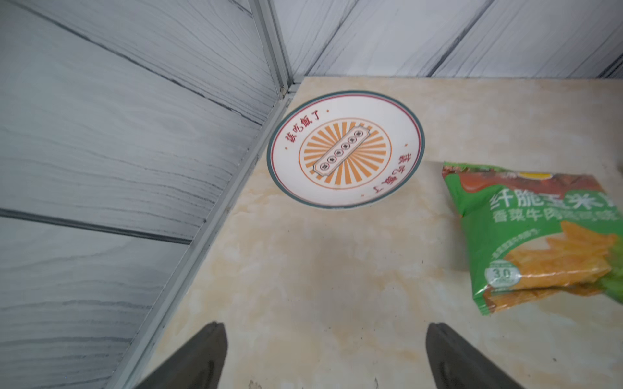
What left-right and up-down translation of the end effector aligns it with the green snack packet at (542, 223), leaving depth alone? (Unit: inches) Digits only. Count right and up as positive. [+6.5, +0.2]
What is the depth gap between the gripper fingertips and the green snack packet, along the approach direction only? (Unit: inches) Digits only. 3.0
